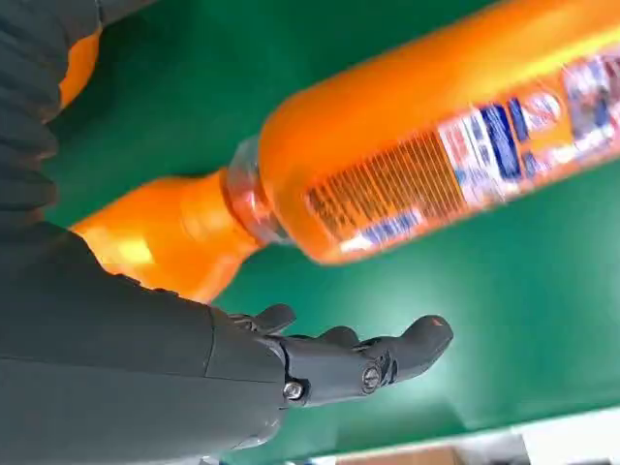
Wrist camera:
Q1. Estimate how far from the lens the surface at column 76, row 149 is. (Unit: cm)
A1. I'd say 25.7 cm.

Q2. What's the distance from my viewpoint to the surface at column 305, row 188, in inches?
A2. About 7.2 in from the camera.

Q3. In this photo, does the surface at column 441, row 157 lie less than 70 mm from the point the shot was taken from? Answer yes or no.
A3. No

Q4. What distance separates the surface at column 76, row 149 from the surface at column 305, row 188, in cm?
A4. My estimate is 15.8 cm.

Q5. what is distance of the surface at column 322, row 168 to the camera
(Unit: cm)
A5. That's 17.7 cm.

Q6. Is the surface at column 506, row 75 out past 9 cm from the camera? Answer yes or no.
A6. Yes

